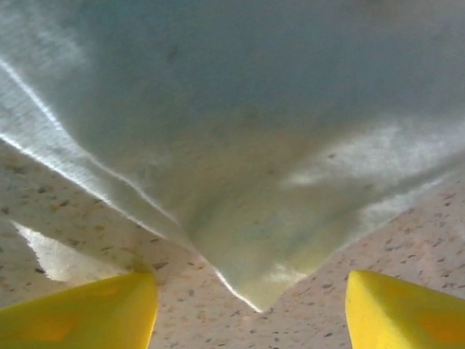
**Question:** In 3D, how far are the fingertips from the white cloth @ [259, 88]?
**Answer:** 5.4 cm

